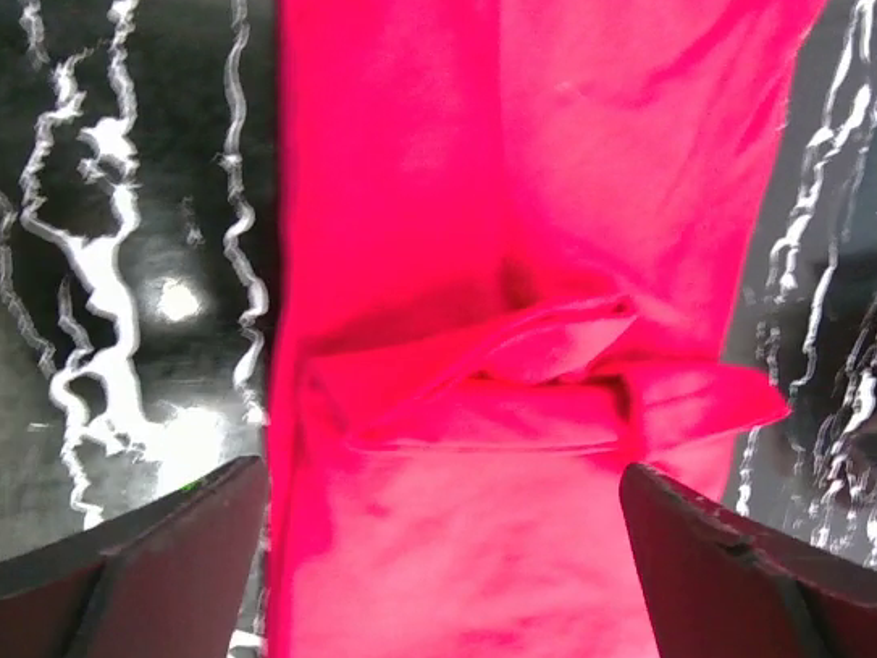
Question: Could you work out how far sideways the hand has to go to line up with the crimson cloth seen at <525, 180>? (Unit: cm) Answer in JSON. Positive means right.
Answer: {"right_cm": 2.6}

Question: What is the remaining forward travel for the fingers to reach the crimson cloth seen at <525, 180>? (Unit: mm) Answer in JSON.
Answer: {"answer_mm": 105}

